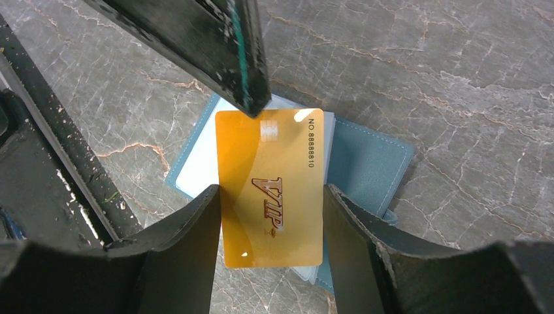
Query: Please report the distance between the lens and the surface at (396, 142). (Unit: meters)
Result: Depth: 0.195 m.
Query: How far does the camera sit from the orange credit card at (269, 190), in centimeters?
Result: Roughly 14.6 cm from the viewpoint.
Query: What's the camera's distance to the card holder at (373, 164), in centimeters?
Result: Maybe 19.5 cm.
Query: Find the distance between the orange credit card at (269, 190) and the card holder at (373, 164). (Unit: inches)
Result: Just about 3.4 in.
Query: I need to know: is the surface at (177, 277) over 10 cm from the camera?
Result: Nope.
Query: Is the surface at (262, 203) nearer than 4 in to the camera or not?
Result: Nope.
